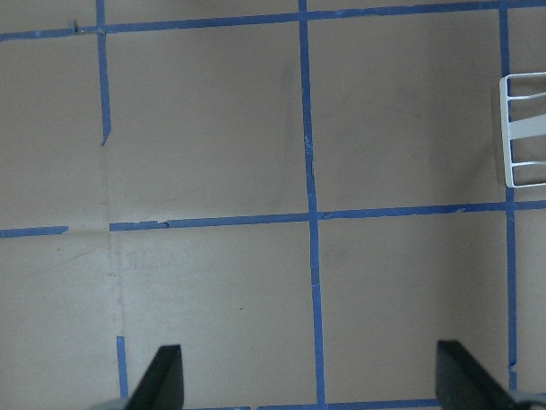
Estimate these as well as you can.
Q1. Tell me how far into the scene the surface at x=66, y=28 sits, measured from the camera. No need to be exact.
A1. 0.50 m

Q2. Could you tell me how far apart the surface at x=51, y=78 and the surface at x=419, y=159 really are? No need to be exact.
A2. 0.45 m

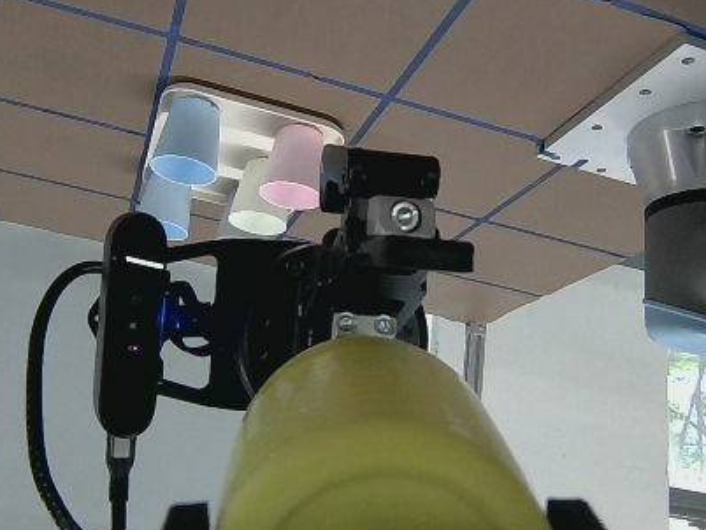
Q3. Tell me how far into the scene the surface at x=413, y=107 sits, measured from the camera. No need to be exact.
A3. 0.90 m

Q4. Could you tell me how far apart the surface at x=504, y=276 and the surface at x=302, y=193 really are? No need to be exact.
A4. 0.56 m

